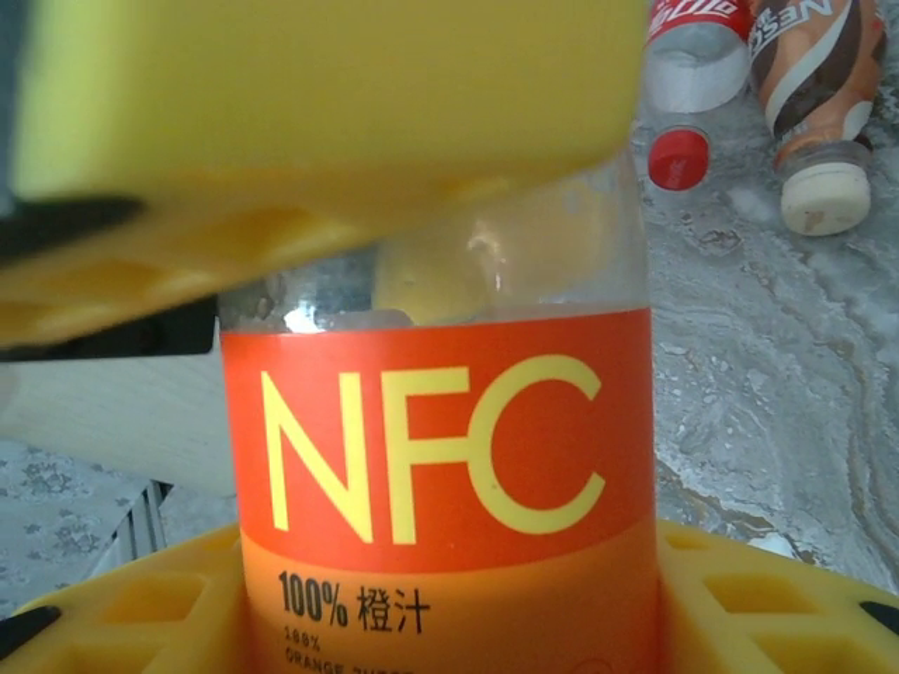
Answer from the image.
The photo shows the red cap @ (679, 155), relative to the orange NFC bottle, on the right.
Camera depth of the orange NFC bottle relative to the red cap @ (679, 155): closer.
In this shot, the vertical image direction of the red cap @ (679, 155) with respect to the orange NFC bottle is up.
